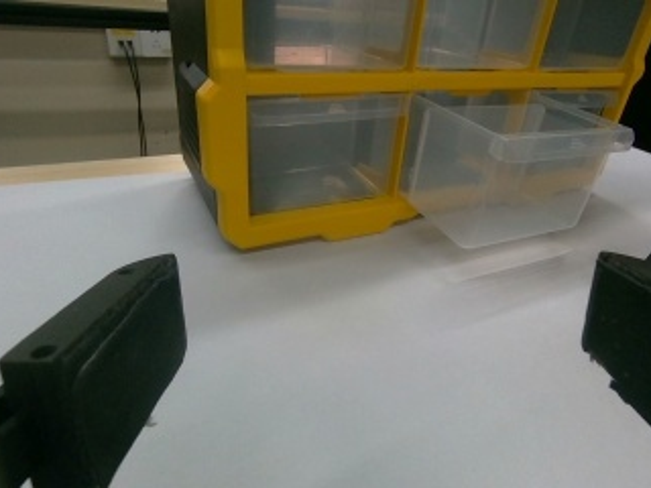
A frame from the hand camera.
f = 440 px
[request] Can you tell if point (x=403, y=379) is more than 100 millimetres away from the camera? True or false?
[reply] True
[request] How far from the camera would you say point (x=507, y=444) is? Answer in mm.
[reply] 195 millimetres
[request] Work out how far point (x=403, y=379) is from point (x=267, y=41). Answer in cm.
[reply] 20.1 centimetres
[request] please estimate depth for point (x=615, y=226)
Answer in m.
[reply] 0.394 metres
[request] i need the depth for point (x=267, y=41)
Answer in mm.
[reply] 254 millimetres
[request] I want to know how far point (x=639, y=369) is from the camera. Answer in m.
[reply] 0.074 metres
